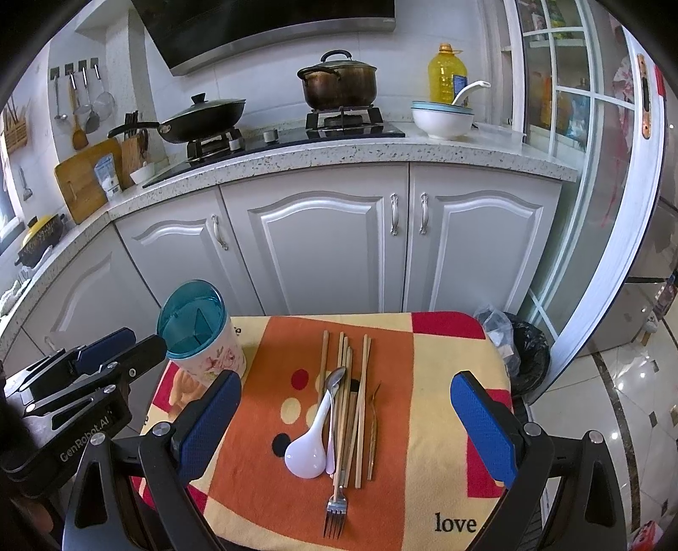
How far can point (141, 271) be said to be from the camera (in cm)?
72.8

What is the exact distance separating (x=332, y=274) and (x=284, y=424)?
1.516ft

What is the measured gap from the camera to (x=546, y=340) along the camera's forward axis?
2.093ft

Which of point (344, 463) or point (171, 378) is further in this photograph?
point (171, 378)

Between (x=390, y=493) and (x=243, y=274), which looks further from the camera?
(x=243, y=274)

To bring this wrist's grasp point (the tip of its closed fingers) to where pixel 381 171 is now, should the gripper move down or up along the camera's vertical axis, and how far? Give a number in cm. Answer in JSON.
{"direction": "up", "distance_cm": 31.7}

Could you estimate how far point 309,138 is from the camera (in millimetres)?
526

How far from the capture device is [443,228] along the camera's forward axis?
1.976ft

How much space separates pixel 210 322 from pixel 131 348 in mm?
269

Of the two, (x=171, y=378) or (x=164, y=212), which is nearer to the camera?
(x=171, y=378)

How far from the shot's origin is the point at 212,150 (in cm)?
68.7

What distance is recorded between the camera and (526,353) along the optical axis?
2.218ft

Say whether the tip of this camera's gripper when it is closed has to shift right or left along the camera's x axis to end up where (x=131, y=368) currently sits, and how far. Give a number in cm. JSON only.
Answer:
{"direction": "left", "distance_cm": 12.2}

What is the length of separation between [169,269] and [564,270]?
1264 millimetres

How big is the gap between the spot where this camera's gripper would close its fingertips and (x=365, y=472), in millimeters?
232

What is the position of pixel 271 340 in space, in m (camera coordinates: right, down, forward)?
(-0.124, 0.071, 0.450)

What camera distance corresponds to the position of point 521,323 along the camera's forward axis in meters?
0.717

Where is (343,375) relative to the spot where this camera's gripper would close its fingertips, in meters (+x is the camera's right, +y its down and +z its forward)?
(0.002, 0.073, 0.242)

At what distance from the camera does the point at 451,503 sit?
0.226 meters

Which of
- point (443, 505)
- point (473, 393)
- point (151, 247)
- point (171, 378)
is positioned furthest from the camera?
point (151, 247)

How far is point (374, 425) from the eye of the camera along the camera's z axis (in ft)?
1.046

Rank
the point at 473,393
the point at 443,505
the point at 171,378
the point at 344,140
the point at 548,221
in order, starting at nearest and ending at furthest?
the point at 473,393, the point at 443,505, the point at 171,378, the point at 344,140, the point at 548,221

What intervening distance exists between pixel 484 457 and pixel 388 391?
0.293 metres

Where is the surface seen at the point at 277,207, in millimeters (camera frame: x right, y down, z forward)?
(-153, -223, 589)

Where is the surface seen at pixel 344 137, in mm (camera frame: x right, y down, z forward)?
(7, -369, 509)

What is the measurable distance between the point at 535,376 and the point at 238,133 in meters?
1.225

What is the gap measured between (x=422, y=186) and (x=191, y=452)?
1.984 feet
